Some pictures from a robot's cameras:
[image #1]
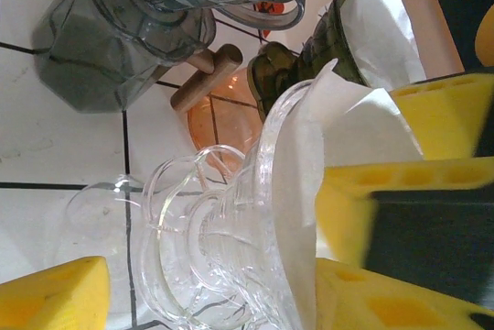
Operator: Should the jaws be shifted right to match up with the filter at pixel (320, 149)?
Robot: Yes
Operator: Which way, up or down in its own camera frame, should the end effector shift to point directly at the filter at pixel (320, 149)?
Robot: Up
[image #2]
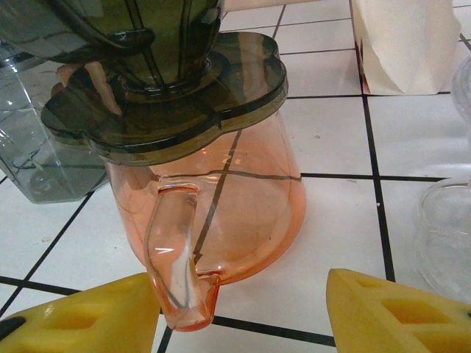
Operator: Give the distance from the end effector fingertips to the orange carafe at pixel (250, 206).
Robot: 0.090 m
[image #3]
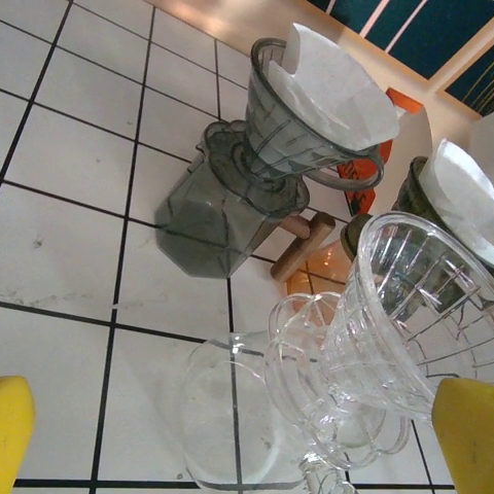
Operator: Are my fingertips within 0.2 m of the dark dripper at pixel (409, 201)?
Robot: No
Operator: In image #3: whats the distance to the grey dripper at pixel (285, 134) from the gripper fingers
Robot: 0.183 m
